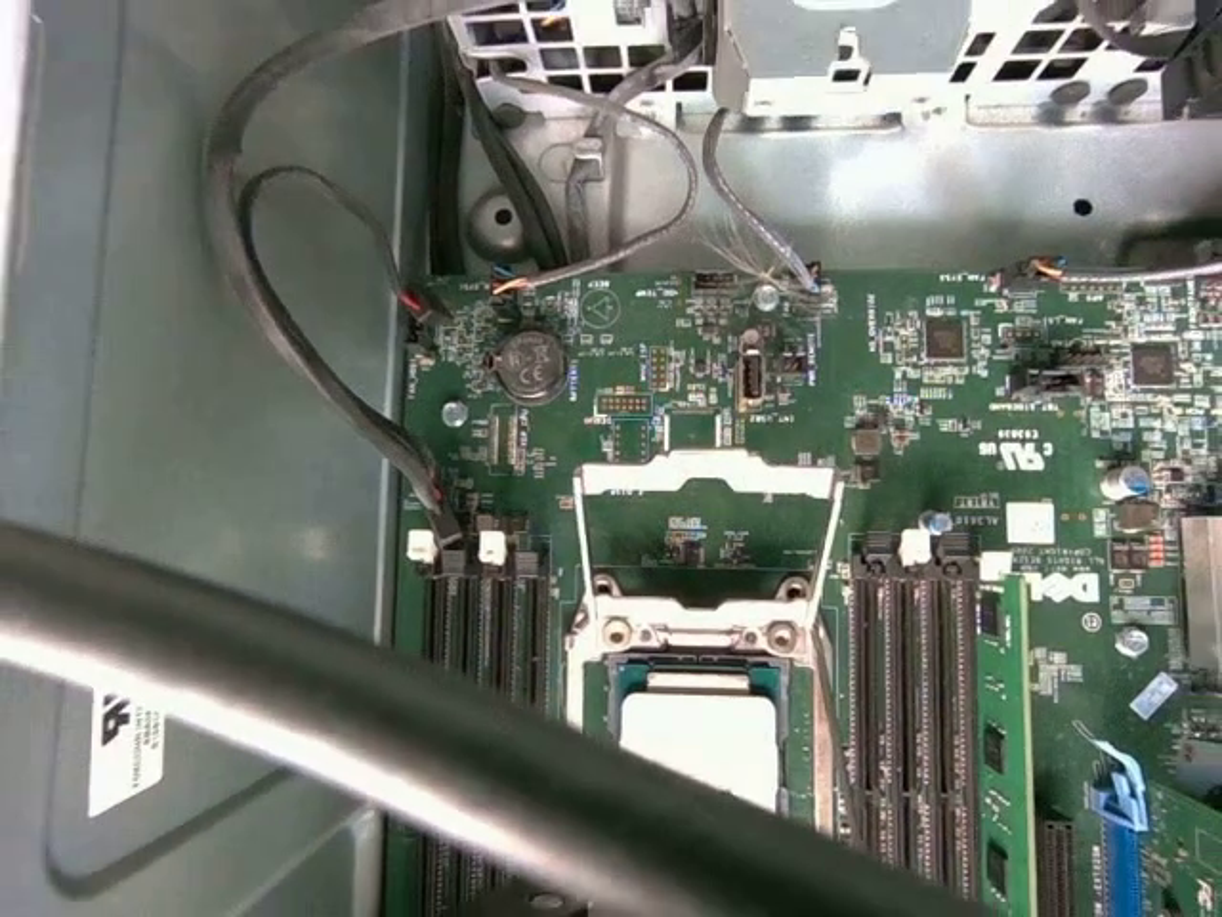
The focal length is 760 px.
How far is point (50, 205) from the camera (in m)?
0.104
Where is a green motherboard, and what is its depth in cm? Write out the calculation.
Location: (974, 457)
Edge pixels: (398, 595), (1184, 595)
Apparent size = 1184 - 398 = 786 px
Real size ≈ 22.5 cm
Distance from the camera = focal length × real size / apparent size = 760 × 22.5 / 786 = 21.8 cm
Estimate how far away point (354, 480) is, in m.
0.206
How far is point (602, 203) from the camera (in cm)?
25.2
